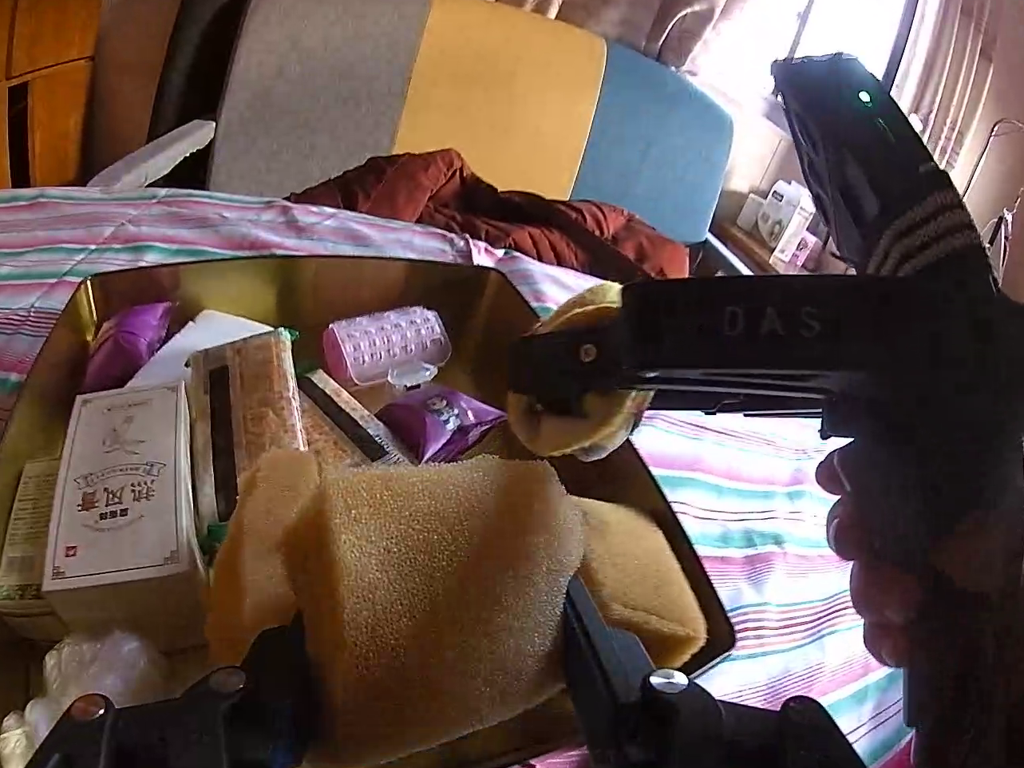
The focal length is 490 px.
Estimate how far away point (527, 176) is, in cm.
88.5
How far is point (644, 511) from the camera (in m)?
0.207
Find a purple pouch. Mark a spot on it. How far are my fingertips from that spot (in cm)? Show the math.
Where the fingertips would meet: pixel (444, 583), depth: about 13.1 cm
Purple pouch: pixel (436, 421), depth: about 22.7 cm
Forward = object depth - fingertip depth = 22.7 - 13.1 = 9.6 cm
Right of the fingertips: about -0.4 cm
Down from the fingertips: about -5.1 cm
Total distance = sqrt(forward^2 + right^2 + down^2) = sqrt(9.6^2 + (-0.4)^2 + (-5.1)^2) = 10.9 cm
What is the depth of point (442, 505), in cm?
10.2
